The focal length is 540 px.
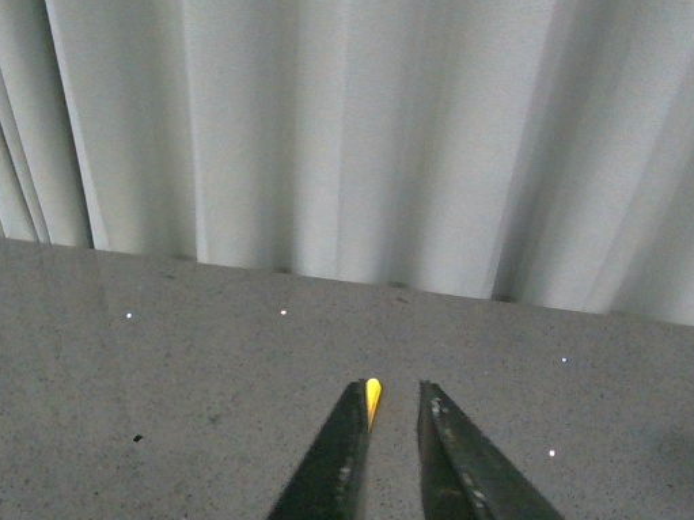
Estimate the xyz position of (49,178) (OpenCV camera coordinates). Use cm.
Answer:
(-35.0, -9.6, 63.3)

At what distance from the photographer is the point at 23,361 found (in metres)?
0.51

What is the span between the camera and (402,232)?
2.139 feet

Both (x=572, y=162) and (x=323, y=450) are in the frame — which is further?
(x=572, y=162)

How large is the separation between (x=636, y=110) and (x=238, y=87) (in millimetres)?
396

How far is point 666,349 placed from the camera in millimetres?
609

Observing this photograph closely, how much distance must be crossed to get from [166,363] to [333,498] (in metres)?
0.49

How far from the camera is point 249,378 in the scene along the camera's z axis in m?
0.51

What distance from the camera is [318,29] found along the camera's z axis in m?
0.53

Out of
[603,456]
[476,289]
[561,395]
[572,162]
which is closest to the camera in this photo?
[603,456]

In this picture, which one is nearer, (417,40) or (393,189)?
(417,40)

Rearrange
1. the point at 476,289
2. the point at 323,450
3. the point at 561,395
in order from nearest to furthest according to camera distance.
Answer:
the point at 323,450
the point at 561,395
the point at 476,289

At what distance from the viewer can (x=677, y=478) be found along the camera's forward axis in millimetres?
448

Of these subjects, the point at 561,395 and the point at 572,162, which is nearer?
the point at 561,395

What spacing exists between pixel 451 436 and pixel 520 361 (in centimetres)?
52.1

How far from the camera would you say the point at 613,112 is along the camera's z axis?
0.55 m

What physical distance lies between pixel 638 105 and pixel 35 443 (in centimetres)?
62.1

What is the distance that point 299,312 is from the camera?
2.007 ft

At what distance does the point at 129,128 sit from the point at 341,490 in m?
0.62

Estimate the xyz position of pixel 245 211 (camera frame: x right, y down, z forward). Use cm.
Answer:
(-12.2, -5.8, 64.9)

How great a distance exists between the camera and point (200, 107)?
22.50 inches

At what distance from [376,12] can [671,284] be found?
18.27 inches

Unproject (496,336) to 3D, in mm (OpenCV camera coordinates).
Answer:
(167, 85, 605)
